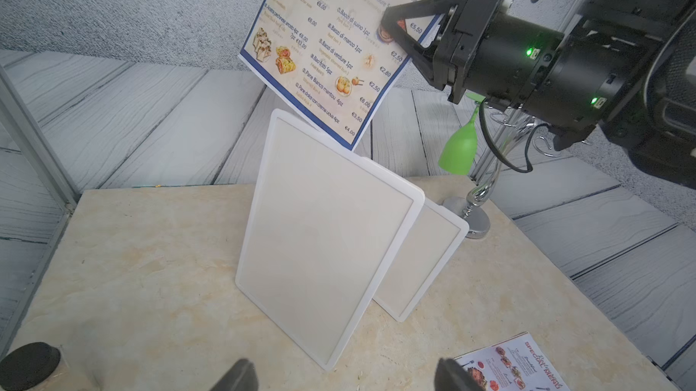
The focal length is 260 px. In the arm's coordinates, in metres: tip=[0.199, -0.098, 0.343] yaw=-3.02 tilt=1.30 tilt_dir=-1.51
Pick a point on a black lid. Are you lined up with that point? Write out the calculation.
Black lid: pixel (40, 363)
Going straight down, the gripper lands: below the image
Error right in the image ≈ -0.251 m
Error up in the image ≈ 0.061 m
Image right, in the arm's axes = (cos(yaw), sin(yaw)) = (cos(-3.02), sin(-3.02)) = (-0.993, -0.121)
Image up, in the arm's axes = (-sin(yaw), cos(yaw)) = (0.121, -0.993)
Move = error right × image right + error up × image up = -0.251 × (-0.993, -0.121) + 0.061 × (0.121, -0.993) = (0.257, -0.030) m
New position = tip + move = (0.199, -0.098) + (0.257, -0.030) = (0.456, -0.128) m
Length of the move = √(0.257² + (-0.030)²) = 0.259 m
Lined up (within 0.02 m)? 0.259 ≥ 0.02, so no
